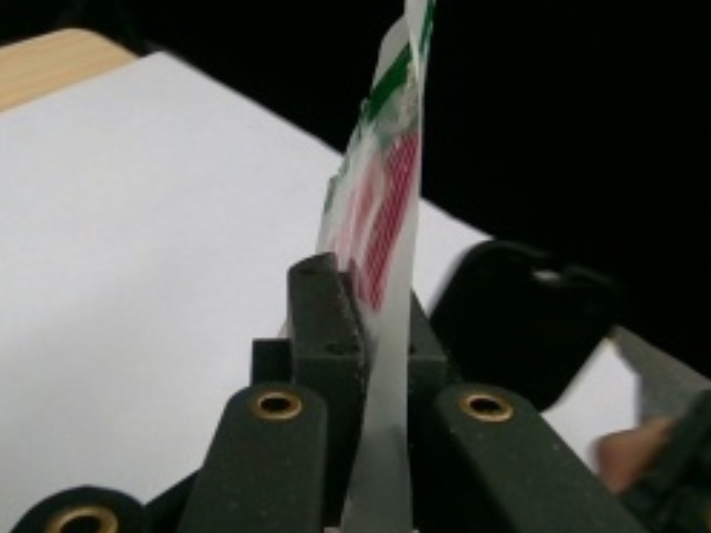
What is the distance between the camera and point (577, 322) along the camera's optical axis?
0.873 ft

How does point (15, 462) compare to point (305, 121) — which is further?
point (305, 121)

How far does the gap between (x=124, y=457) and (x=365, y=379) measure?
0.813 ft

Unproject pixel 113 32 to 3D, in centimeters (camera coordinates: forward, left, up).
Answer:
(158.6, 64.3, 62.1)

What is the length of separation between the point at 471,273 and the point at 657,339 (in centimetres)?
146.8

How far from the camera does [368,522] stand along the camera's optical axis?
77 millimetres

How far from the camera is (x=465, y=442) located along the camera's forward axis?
0.07 meters

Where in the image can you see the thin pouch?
(382, 210)

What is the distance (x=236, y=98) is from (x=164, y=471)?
0.38 meters

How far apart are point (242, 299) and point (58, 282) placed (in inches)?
4.44

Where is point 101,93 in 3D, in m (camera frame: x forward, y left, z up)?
(0.496, 0.211, 0.144)

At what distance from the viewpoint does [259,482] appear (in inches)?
2.35

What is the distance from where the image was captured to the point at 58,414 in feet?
0.96

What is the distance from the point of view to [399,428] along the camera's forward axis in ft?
0.25

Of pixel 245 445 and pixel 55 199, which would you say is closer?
pixel 245 445

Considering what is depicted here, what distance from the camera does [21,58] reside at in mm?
527

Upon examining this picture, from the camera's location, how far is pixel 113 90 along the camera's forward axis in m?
0.51

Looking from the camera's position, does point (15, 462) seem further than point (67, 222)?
No
